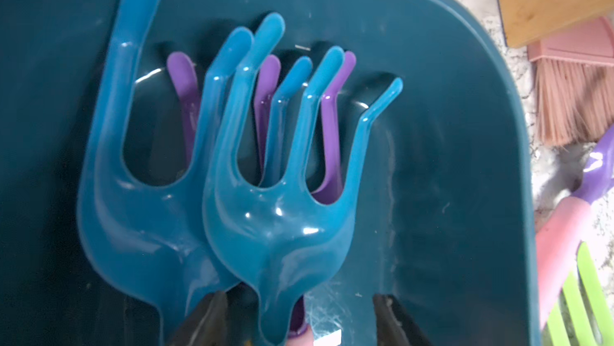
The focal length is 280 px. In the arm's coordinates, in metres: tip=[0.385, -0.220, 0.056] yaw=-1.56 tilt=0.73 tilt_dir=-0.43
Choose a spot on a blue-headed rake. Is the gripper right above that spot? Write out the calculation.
Blue-headed rake: pixel (283, 223)
Spot straight below the gripper: (270, 281)
Error right in the picture ≈ -0.004 m
Error up in the picture ≈ 0.026 m
Picture right, in the arm's axes = (cos(yaw), sin(yaw)) = (cos(-1.56), sin(-1.56)) = (0.011, -1.000)
Picture up, in the arm's axes = (-sin(yaw), cos(yaw)) = (1.000, 0.011)
Move = error right × picture right + error up × picture up = -0.004 × (0.011, -1.000) + 0.026 × (1.000, 0.011) = (0.026, 0.004) m
Goal = tip + move = (0.385, -0.220) + (0.026, 0.004) = (0.411, -0.216) m
Distance to move = √(0.026² + 0.004²) = 0.026 m
Lined up (within 0.02 m)? 0.026 ≥ 0.02, so no
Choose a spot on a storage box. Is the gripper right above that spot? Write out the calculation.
Storage box: pixel (454, 111)
Spot straight below the gripper: (270, 281)
Error right in the picture ≈ 0.068 m
Error up in the picture ≈ 0.069 m
Picture right, in the arm's axes = (cos(yaw), sin(yaw)) = (cos(-1.56), sin(-1.56)) = (0.011, -1.000)
Picture up, in the arm's axes = (-sin(yaw), cos(yaw)) = (1.000, 0.011)
Move = error right × picture right + error up × picture up = 0.068 × (0.011, -1.000) + 0.069 × (1.000, 0.011) = (0.070, -0.067) m
Goal = tip + move = (0.385, -0.220) + (0.070, -0.067) = (0.455, -0.287) m
Distance to move = √(0.070² + (-0.067)²) = 0.097 m
Lined up (within 0.02 m)? 0.097 ≥ 0.02, so no
